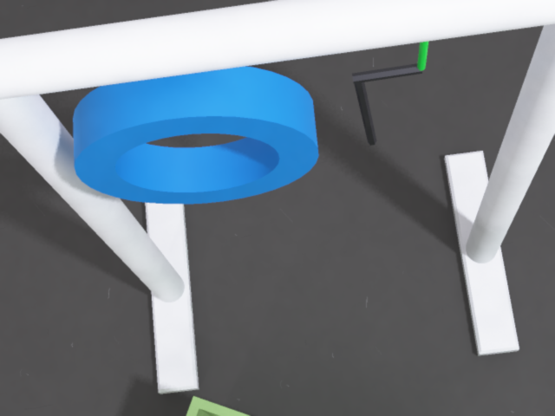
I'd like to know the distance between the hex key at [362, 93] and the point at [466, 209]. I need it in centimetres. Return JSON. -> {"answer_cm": 33.7}
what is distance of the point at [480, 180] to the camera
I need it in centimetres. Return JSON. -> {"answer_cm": 77.4}
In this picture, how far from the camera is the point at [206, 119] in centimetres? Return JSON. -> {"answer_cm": 40.7}
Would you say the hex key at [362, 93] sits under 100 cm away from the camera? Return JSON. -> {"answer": true}
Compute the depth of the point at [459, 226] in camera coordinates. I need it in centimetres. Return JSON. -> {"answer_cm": 76.6}
